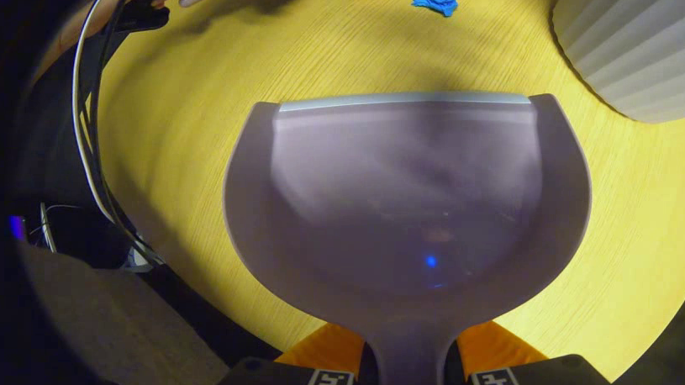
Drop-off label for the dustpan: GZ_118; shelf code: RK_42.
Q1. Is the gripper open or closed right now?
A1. The gripper is closed around the handle of the dustpan.

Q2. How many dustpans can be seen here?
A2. There is one dustpan in view.

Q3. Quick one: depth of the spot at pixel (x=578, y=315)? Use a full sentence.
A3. The distance between the lens and the spot at pixel (x=578, y=315) is 160 mm.

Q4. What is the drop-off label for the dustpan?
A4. The drop-off label for the dustpan is GZ_118.

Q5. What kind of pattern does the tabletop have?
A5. Fine wood grain

